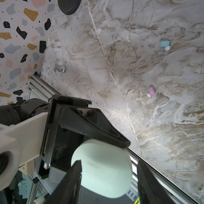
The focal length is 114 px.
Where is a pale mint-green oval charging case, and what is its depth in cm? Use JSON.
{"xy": [103, 169], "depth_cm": 10.8}
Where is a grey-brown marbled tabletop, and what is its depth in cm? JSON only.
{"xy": [178, 132], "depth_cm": 30.6}
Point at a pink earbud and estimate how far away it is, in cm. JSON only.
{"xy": [151, 91], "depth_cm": 31.6}
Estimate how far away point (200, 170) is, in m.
0.289
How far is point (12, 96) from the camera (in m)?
0.578
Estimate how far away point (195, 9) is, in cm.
26.5
